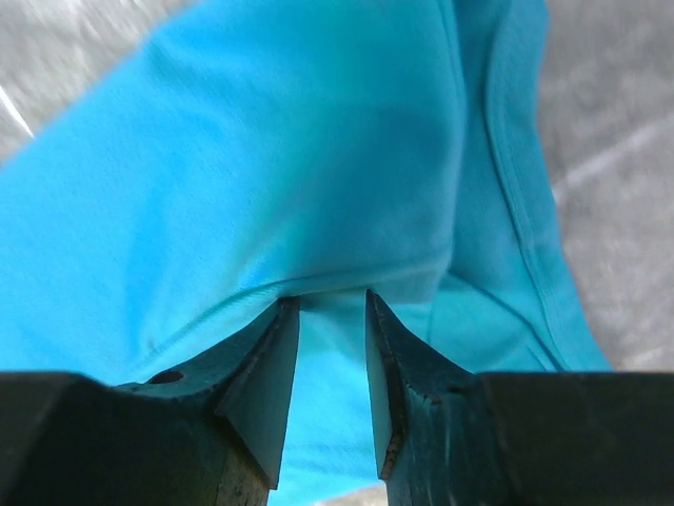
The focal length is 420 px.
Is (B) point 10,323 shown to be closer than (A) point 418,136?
No

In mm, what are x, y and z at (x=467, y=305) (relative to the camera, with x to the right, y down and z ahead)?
(45, 20, 155)

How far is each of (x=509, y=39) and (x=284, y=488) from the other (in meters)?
0.232

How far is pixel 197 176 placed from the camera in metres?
0.124

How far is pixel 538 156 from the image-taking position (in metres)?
0.124

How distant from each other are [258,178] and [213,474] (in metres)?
0.082

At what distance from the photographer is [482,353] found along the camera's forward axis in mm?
167

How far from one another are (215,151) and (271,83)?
0.026 m

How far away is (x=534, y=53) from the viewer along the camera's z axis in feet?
0.352

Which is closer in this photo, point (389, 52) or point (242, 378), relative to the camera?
point (242, 378)

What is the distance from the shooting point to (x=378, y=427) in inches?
4.05

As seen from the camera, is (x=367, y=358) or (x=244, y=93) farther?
(x=367, y=358)

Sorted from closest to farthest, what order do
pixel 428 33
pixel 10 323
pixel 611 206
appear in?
pixel 428 33, pixel 611 206, pixel 10 323

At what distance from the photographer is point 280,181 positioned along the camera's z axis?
124mm

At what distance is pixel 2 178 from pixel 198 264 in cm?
6.2

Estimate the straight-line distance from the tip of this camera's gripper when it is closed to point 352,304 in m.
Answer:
0.008

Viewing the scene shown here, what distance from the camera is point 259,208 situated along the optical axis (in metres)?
0.129

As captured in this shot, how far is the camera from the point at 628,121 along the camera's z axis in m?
0.119

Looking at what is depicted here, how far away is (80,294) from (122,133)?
6.9 centimetres

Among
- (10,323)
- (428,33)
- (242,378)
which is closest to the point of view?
(242,378)

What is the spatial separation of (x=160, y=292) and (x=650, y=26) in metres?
0.168

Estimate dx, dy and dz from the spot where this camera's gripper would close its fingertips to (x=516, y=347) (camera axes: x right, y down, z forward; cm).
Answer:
(7.3, 2.0, 1.5)

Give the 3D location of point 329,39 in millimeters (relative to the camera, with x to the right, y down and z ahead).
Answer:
(-4, -52, 102)

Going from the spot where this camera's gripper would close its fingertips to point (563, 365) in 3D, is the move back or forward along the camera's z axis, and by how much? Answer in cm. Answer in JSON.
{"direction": "forward", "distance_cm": 2.1}

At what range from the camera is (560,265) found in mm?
149

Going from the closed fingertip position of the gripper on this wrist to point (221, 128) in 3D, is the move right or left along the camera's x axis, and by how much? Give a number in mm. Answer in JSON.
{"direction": "left", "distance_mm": 29}

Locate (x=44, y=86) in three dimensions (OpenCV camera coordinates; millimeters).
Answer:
(-81, -44, 110)
